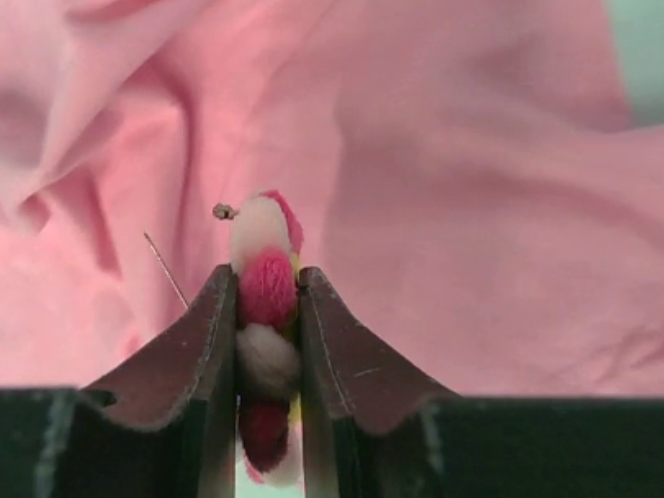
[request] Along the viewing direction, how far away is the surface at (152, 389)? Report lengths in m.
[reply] Roughly 0.079 metres.
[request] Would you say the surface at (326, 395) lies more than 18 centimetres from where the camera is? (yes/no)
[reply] no
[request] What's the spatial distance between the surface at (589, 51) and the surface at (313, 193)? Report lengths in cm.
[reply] Somewhere around 9.0 centimetres.
